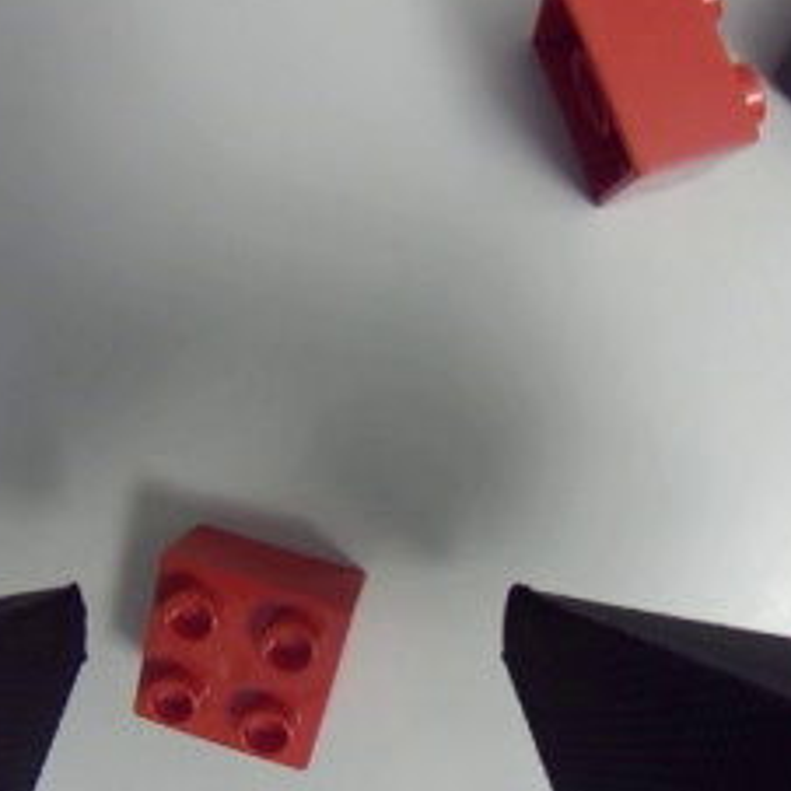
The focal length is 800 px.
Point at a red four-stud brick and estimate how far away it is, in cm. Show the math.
Position in the image: (250, 645)
Edge pixels: (143, 616), (339, 671)
Size in the image = sqrt((339 - 143)^2 + (671 - 616)^2) = 204 px
Real size ≈ 3.3 cm
Depth = focal length * real size / size in the image = 800 * 3.3 / 204 = 12.9 cm
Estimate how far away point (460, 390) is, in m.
0.130
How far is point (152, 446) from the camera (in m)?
0.141
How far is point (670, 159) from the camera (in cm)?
9.1
